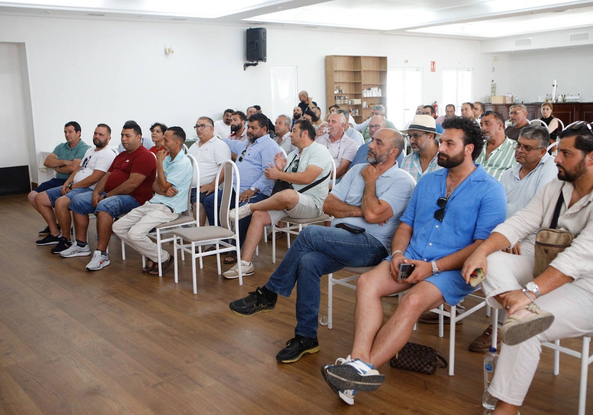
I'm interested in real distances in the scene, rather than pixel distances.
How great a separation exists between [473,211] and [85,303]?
272 cm

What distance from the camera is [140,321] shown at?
3.46 m

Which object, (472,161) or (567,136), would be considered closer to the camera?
(567,136)

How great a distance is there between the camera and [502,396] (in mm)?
2043

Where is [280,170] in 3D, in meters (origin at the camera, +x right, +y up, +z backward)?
(-0.13, 0.30, -4.41)

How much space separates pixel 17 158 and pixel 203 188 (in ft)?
19.5

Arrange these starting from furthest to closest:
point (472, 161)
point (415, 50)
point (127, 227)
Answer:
point (415, 50)
point (127, 227)
point (472, 161)

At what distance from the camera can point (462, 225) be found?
8.43ft

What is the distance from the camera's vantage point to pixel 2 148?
361 inches

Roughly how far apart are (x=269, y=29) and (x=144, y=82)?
3.10 m

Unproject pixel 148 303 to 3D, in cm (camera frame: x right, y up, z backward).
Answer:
(-102, -67, -379)

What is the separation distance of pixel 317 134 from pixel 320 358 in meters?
3.66

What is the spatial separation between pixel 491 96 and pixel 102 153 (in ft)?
48.1

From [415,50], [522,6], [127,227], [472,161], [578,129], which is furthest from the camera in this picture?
[415,50]

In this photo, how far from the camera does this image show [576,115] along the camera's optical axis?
14.7 meters

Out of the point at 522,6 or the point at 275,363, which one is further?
the point at 522,6

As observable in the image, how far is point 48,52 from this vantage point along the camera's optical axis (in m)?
8.84

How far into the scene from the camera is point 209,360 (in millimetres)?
2875

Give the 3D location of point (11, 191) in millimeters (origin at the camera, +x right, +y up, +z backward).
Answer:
(-4804, 270, -9203)

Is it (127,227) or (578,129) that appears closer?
(578,129)

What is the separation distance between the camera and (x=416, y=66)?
15.0 meters

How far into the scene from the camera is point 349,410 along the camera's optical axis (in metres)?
2.34

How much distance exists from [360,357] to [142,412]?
3.23 feet
